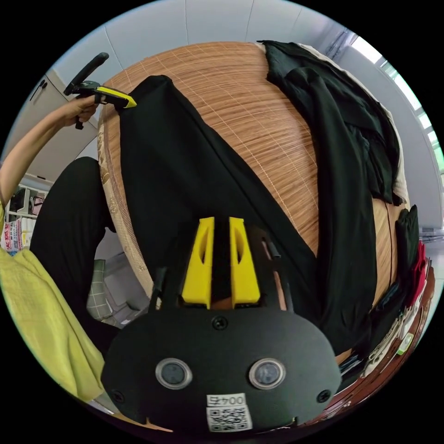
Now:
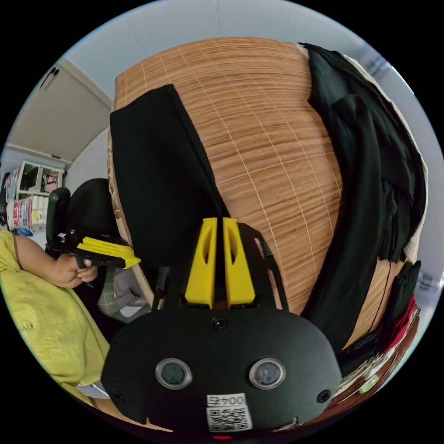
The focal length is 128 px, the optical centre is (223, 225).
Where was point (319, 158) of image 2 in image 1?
[283, 111]
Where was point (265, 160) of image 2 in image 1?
[237, 113]
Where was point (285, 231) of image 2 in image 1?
[268, 159]
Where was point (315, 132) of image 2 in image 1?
[275, 96]
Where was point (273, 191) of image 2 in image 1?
[248, 131]
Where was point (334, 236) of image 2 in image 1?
[317, 165]
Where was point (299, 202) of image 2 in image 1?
[273, 138]
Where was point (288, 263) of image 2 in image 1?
[282, 189]
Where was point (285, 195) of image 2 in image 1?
[259, 133]
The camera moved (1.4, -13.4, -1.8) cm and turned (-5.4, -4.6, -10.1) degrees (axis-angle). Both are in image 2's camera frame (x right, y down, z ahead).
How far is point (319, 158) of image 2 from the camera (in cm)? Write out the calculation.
Match in image 1: (283, 111)
Lens distortion: too large to triangulate
Depth ≈ 20.3 cm
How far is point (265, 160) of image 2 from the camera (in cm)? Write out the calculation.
Match in image 1: (237, 113)
Lens distortion: too large to triangulate
Depth ≈ 20.5 cm
